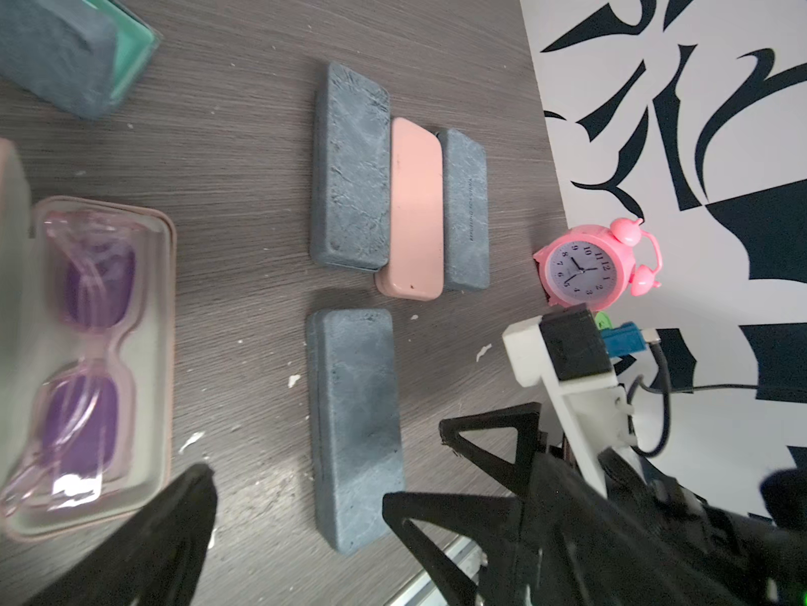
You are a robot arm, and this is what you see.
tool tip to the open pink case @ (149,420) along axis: 3.5in.
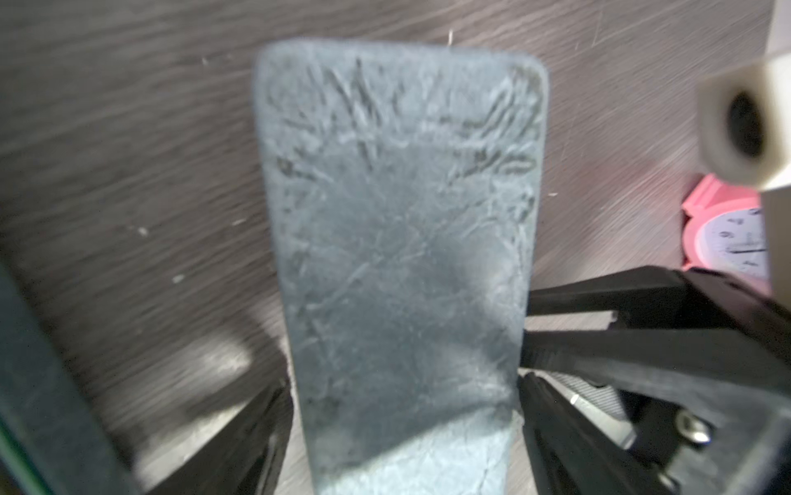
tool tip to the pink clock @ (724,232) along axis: 5.6in.
